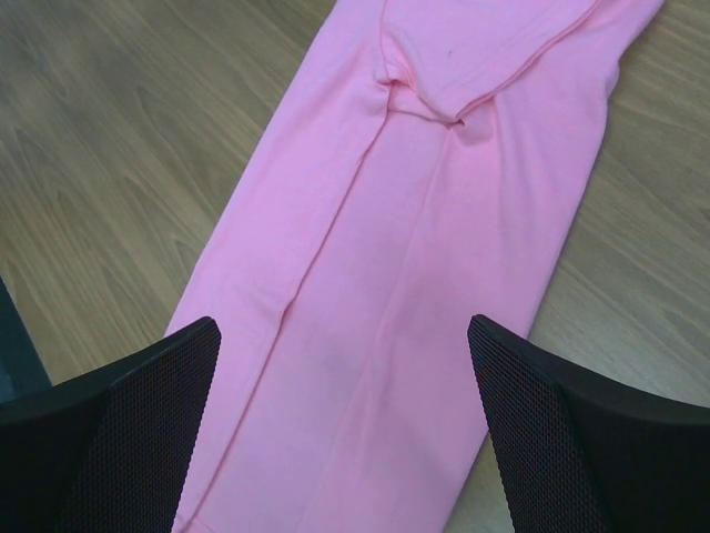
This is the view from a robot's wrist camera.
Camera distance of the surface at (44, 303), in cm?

43 cm

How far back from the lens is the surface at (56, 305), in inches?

17 in

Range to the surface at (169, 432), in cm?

11 cm

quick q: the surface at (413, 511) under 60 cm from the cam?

yep

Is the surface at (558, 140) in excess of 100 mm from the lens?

yep

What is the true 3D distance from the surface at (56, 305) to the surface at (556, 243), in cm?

45 cm

